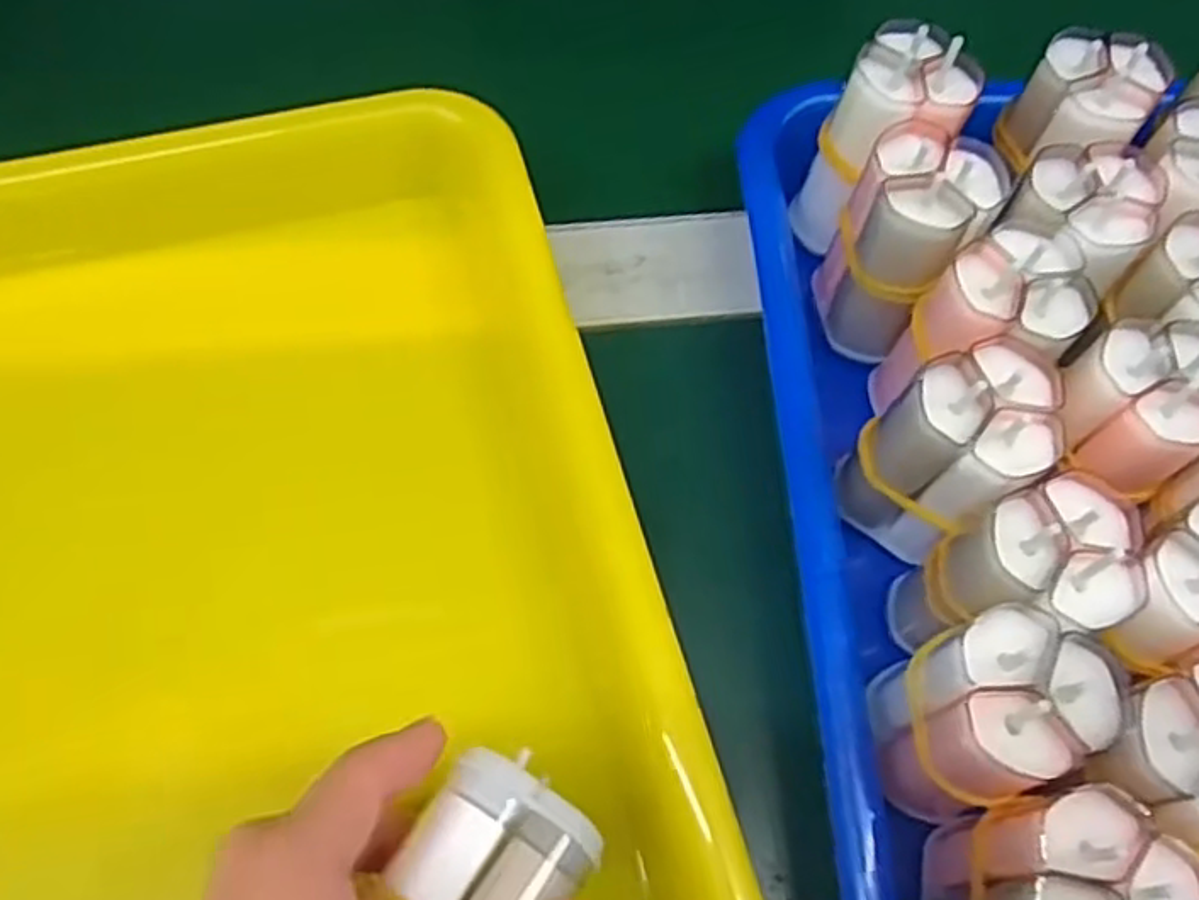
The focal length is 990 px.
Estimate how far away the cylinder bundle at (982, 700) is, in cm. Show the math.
Endpoints: (882, 789), (1122, 670)
Physical size ~ 6.0 cm
Size in pixels = sqrt((1122 - 882)**2 + (789 - 670)**2) = 268 px
Distance from the camera = focal length * physical size / size in pixels = 990 * 6.0 / 268 = 22.2 cm
